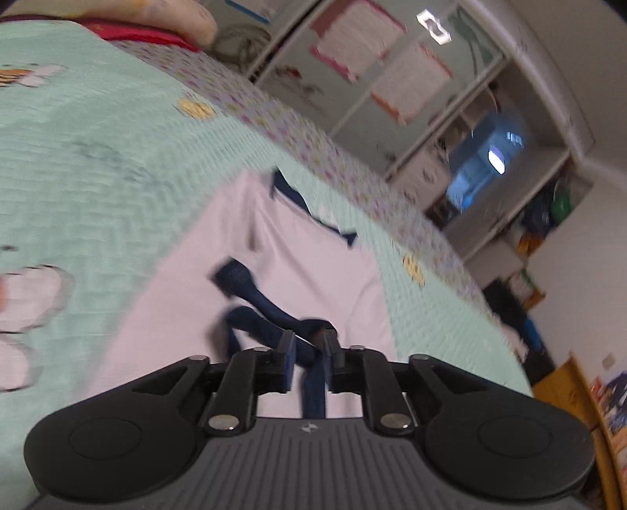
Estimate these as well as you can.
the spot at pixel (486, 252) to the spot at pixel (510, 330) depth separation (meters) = 1.0
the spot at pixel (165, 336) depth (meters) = 0.2
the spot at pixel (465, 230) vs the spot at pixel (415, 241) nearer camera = spot at pixel (415, 241)
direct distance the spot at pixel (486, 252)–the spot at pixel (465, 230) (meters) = 0.3
